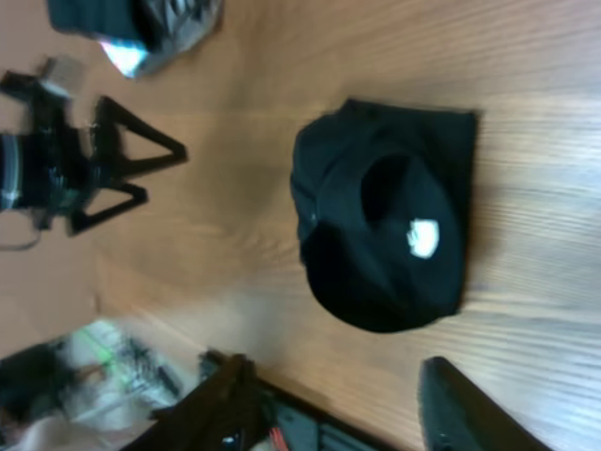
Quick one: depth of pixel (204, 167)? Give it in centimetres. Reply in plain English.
Pixel (204, 167) appears at a camera distance of 62.7 centimetres.
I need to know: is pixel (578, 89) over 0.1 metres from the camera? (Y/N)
Y
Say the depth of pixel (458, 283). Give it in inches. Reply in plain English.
The distance from the camera to pixel (458, 283) is 14.2 inches.
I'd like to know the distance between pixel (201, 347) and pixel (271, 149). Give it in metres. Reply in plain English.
From pixel (201, 347) to pixel (271, 149) it is 0.360 metres.
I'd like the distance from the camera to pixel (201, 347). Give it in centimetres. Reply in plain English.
The distance from the camera to pixel (201, 347) is 69.8 centimetres.
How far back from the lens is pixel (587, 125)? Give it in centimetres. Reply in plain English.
Pixel (587, 125) appears at a camera distance of 29.6 centimetres.
